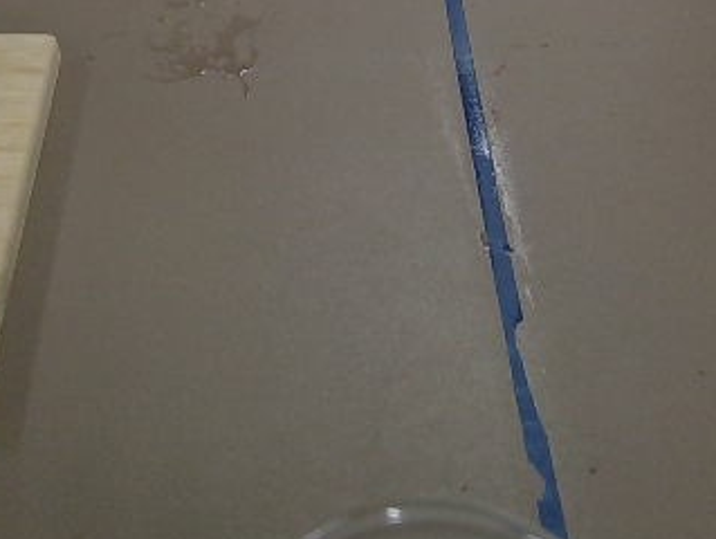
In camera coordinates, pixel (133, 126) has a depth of 55.2 centimetres.
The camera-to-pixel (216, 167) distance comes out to 53.7 centimetres.
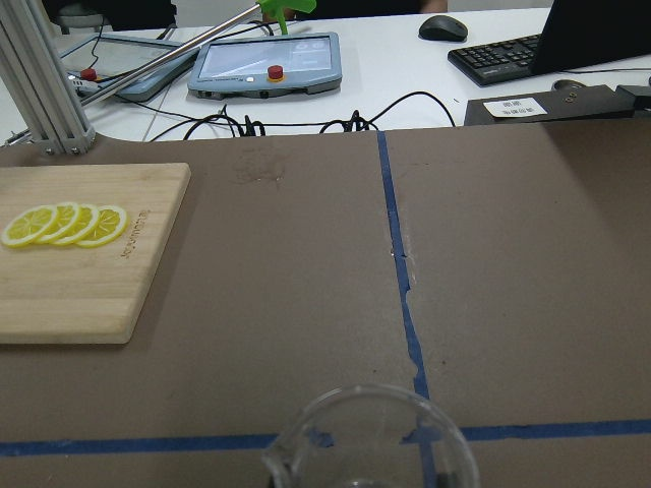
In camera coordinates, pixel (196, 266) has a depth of 45.6 centimetres.
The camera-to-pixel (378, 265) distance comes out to 44.6 centimetres.
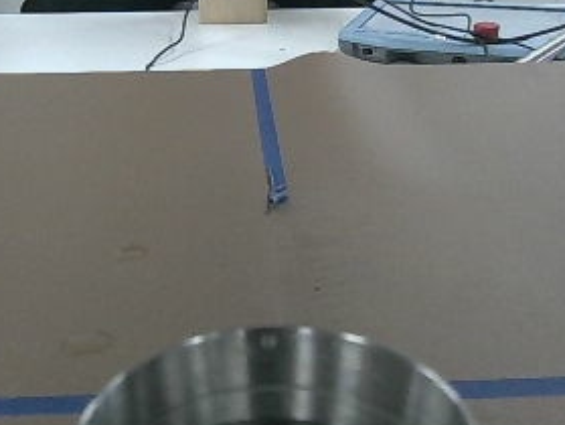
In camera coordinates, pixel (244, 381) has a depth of 13.7 centimetres.
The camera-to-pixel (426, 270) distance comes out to 40.1 centimetres.
